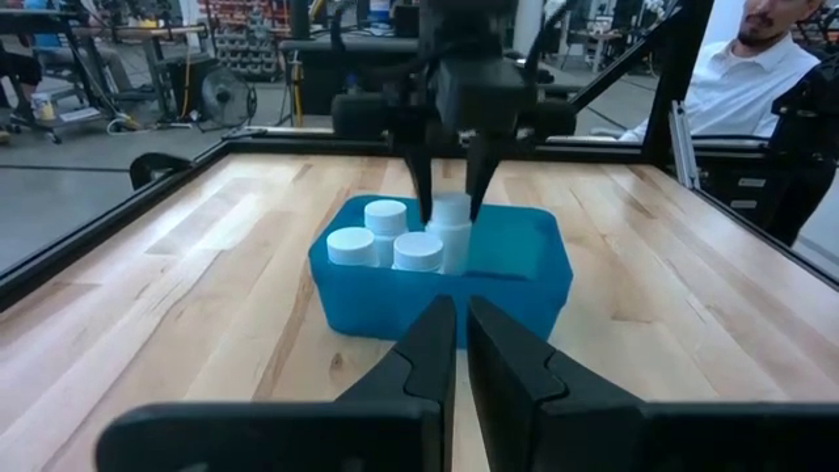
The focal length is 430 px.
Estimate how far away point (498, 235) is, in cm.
40.7
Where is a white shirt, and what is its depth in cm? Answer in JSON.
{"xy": [736, 87], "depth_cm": 108.0}
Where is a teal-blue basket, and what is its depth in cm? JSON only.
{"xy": [374, 299], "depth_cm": 31.7}
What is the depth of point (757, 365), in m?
0.331
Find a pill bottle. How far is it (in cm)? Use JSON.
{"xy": [417, 247], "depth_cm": 31.7}
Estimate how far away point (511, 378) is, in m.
0.067
